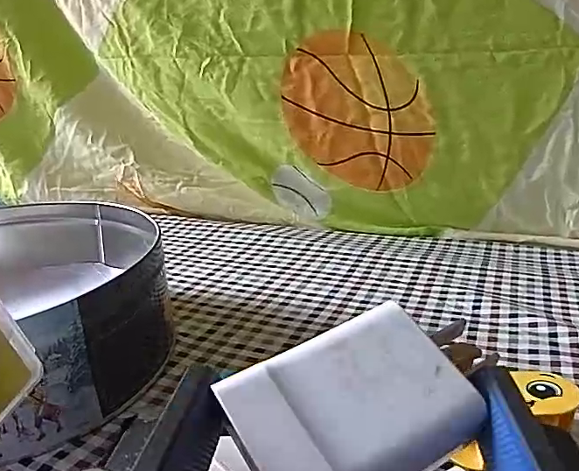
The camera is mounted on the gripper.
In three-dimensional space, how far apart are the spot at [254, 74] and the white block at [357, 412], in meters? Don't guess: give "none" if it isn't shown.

0.474 m.

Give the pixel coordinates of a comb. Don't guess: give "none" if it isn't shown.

none

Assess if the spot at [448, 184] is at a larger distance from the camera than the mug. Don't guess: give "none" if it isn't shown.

none

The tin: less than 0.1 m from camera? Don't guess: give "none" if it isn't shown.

No.

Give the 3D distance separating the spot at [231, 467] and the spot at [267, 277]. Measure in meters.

0.294 m.

